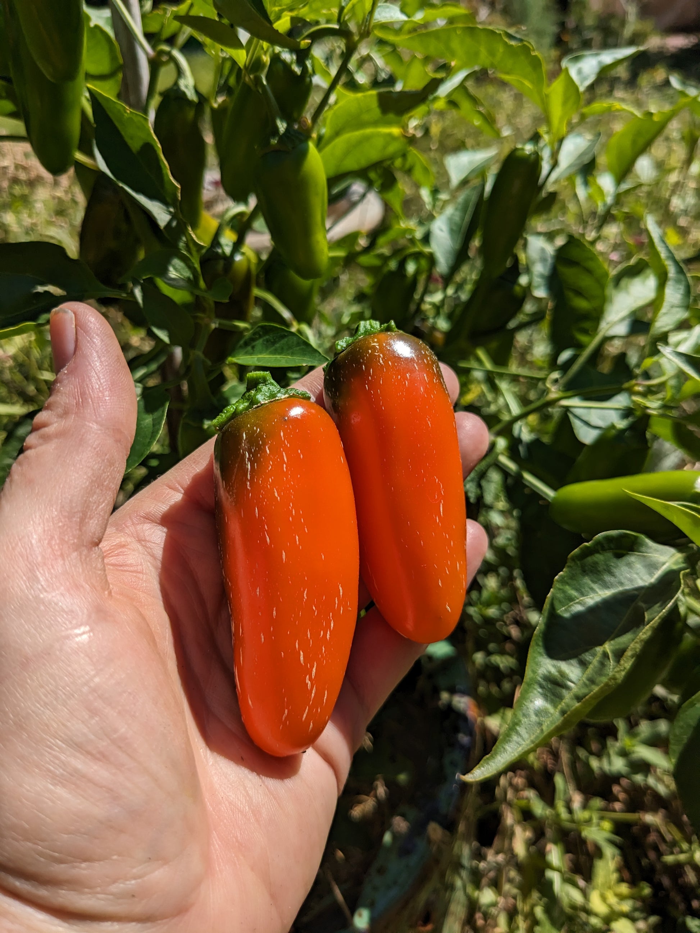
What's the z-distance of the green leaf at (587, 637) from the camera? A rough figure will do.
237 millimeters
